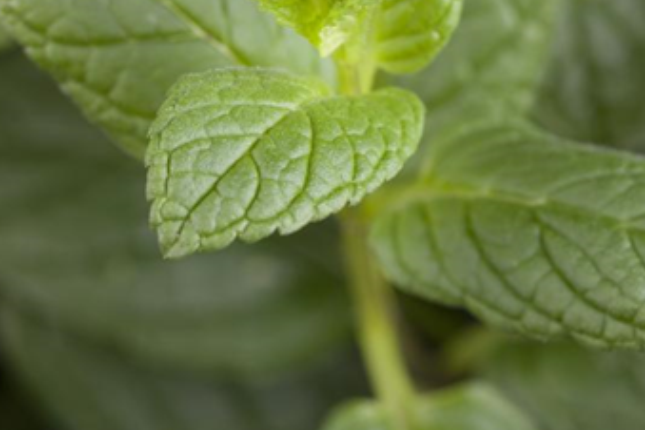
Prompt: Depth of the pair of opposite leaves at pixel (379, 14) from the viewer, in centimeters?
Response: 19.9 centimeters

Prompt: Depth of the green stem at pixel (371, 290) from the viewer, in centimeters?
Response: 22.1 centimeters

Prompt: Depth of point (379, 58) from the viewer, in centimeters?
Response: 20.2 centimeters

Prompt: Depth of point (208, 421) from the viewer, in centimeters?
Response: 26.2 centimeters

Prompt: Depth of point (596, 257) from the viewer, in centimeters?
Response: 18.7 centimeters

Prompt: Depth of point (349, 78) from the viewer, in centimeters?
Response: 20.1 centimeters

